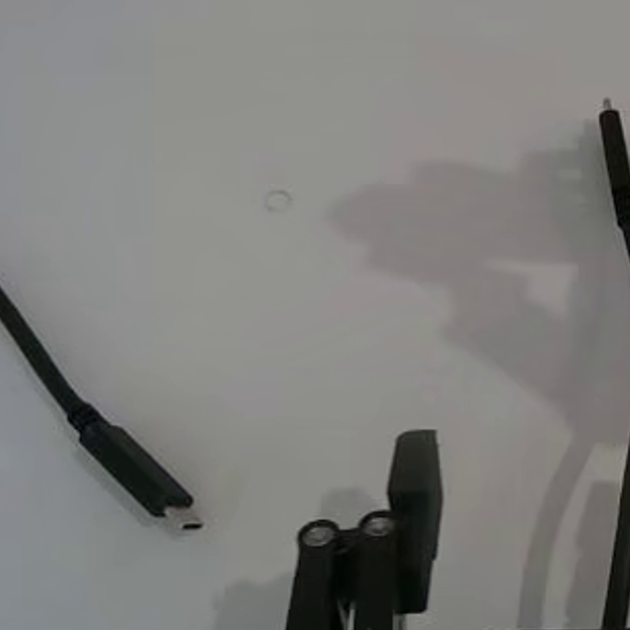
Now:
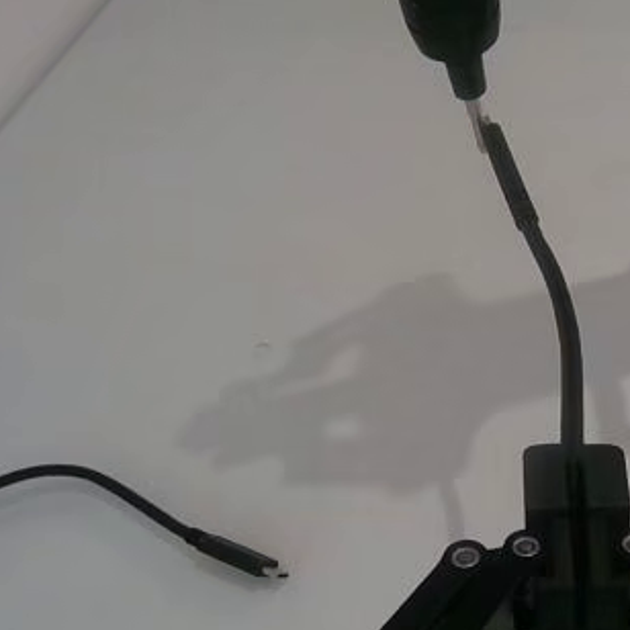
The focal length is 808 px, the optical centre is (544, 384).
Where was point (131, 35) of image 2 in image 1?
out of view
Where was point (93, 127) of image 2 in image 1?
out of view
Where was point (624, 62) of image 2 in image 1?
out of view
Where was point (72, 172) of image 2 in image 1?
out of view
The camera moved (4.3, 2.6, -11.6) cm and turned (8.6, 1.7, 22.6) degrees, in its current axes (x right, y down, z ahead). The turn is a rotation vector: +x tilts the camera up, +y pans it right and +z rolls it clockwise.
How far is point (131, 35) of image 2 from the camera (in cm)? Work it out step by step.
In image 1: out of view, so can't triangulate
Depth by eye ≈ 52.3 cm
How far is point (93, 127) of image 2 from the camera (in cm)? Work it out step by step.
In image 1: out of view, so can't triangulate
Depth by eye ≈ 45.8 cm
